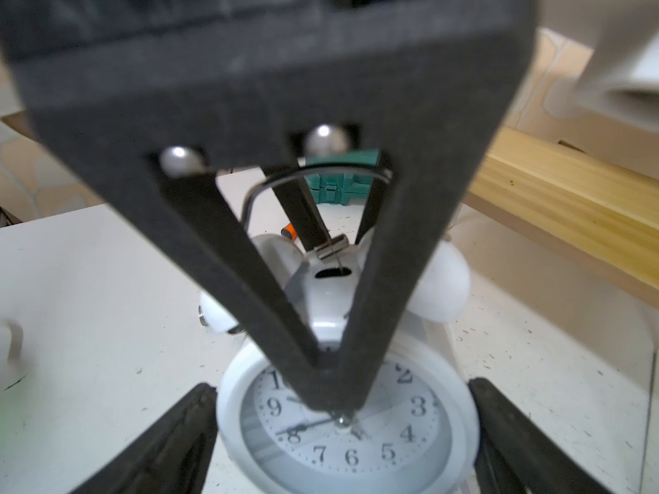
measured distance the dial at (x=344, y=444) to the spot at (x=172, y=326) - 0.247 metres
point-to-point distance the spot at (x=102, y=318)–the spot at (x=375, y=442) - 0.305 metres
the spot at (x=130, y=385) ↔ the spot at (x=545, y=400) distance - 0.380 metres
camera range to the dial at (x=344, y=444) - 0.099 metres
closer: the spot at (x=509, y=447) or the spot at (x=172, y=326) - the spot at (x=509, y=447)
